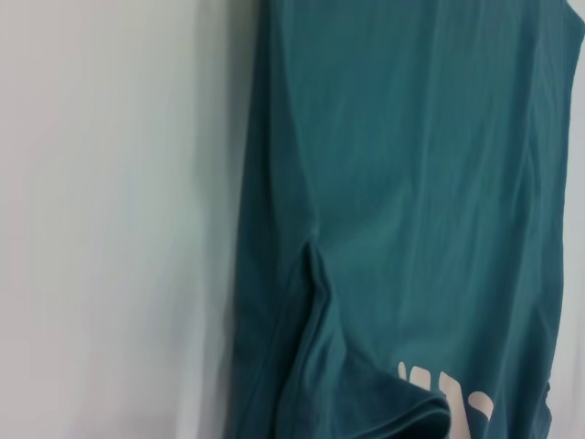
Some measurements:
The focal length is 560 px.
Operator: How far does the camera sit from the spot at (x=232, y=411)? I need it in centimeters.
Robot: 19.8 centimeters
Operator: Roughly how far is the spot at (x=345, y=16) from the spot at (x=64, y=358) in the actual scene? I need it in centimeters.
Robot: 19.2 centimeters
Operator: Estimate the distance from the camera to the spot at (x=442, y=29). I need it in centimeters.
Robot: 35.0 centimeters
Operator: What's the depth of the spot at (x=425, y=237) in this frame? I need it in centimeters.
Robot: 32.8 centimeters
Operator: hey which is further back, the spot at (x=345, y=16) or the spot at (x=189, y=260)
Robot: The spot at (x=345, y=16)
